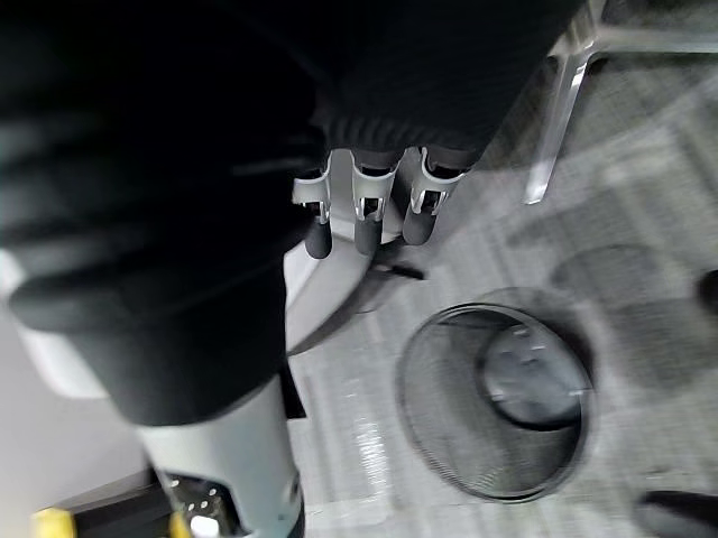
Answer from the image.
Which one is closer to the lens, the surface at (441, 499) or the surface at (288, 381), in this image?

The surface at (288, 381) sits closer.

Distance from camera: which is greater, the surface at (663, 370) or the surface at (389, 460)?

Probably the surface at (389, 460).

Ranking the surface at (347, 470) and the surface at (224, 444) by distance from the camera, which comes out farther?

The surface at (347, 470) sits farther back.

distance from camera to the surface at (616, 105)?

I'd say 51.7cm.

What's the distance between the surface at (288, 381) and the surface at (224, 444)?

Straight line: 1.7cm.

